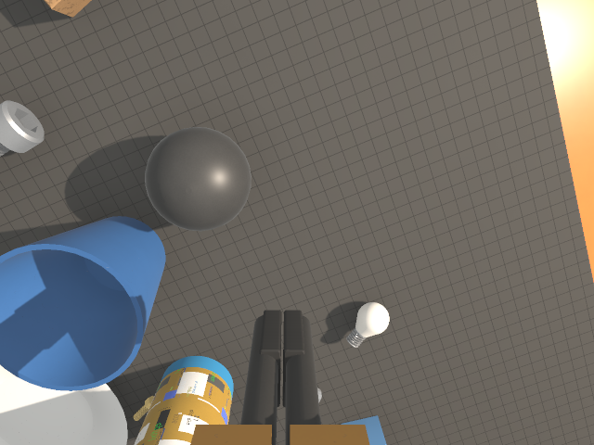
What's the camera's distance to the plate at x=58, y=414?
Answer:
35.1cm
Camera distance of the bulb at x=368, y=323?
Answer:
31.5cm
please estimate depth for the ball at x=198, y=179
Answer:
23.5cm
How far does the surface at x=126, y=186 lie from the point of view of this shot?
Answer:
30.0cm
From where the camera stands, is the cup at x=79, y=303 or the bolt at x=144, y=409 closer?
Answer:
the cup
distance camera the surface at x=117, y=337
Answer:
26.8cm
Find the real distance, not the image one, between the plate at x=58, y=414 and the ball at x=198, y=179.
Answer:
26.5cm
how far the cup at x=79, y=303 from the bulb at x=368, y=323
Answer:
21.1cm
